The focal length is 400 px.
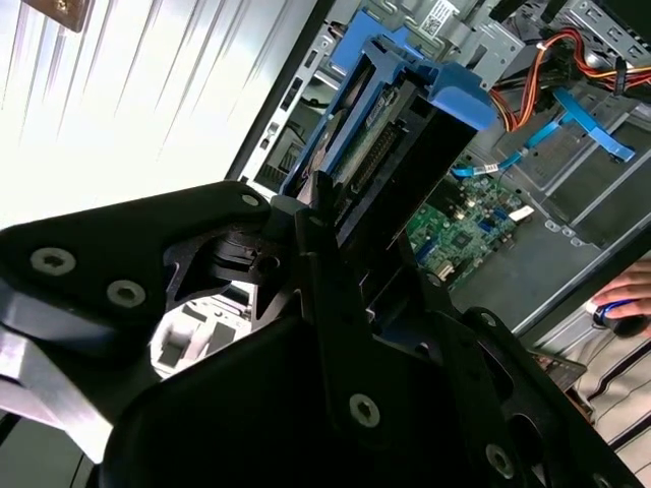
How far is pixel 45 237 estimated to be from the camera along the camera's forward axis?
0.070m

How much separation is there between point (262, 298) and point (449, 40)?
0.256m

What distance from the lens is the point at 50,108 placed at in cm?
47.8

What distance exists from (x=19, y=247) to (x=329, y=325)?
56 millimetres

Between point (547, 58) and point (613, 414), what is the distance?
0.785 m

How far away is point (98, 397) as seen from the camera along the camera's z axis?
63mm

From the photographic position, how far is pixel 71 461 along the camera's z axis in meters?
1.245

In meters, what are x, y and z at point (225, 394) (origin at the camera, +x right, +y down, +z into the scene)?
(-0.016, 0.025, 0.065)

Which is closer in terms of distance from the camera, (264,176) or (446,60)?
(446,60)

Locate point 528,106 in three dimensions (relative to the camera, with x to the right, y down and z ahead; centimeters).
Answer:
(20.1, -13.3, 39.2)

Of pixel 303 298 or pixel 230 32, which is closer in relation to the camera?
pixel 303 298

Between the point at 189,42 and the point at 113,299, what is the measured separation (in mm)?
449

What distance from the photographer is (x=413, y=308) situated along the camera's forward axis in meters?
0.117

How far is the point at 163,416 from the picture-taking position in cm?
5.7

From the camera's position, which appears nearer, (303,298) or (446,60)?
(303,298)

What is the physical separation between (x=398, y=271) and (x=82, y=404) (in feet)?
0.310

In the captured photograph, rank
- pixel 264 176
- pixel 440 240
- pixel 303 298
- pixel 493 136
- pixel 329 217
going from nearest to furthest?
1. pixel 303 298
2. pixel 329 217
3. pixel 264 176
4. pixel 493 136
5. pixel 440 240

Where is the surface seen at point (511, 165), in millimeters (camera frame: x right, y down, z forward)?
(202, -83, 433)

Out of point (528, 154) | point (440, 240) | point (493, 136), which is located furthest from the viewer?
point (440, 240)

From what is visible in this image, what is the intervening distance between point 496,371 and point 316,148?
0.129 metres

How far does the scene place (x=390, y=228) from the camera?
0.133 meters

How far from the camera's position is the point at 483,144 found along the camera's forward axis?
1.567ft

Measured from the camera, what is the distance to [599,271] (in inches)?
14.82
